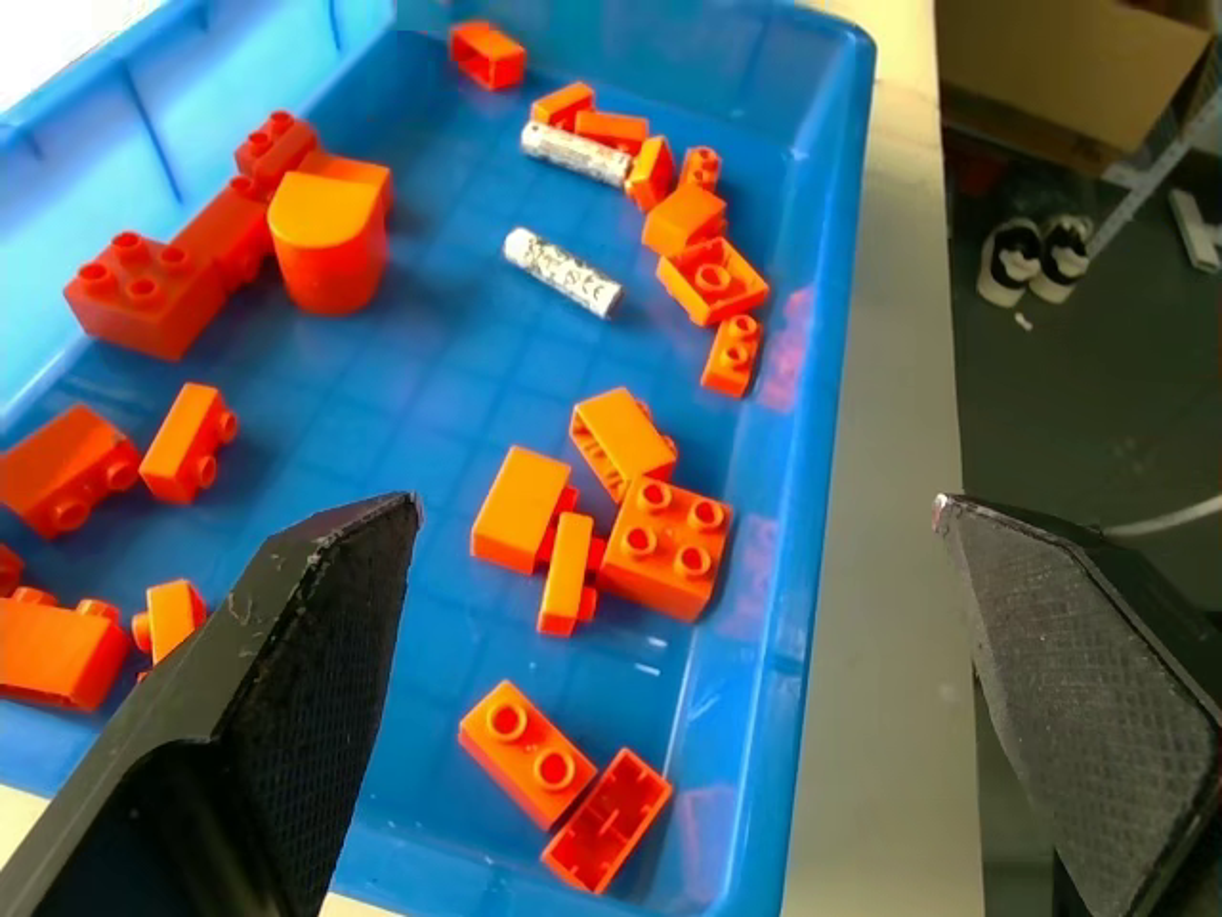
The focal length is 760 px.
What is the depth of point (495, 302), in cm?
26.0
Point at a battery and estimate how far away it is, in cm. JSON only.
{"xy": [537, 256], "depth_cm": 26.0}
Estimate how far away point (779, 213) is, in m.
0.317
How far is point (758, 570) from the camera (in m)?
0.174
